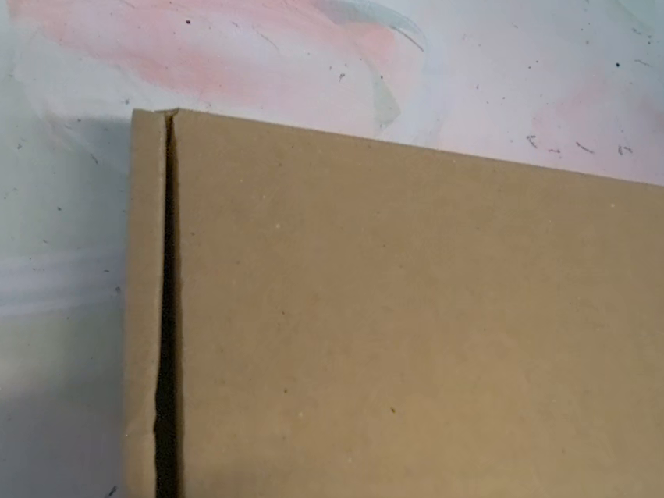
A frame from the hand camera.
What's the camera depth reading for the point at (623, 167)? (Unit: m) 0.299 m
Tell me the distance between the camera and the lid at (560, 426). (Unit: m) 0.147 m
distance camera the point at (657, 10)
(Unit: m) 0.381 m
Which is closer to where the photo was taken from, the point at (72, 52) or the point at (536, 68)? the point at (72, 52)
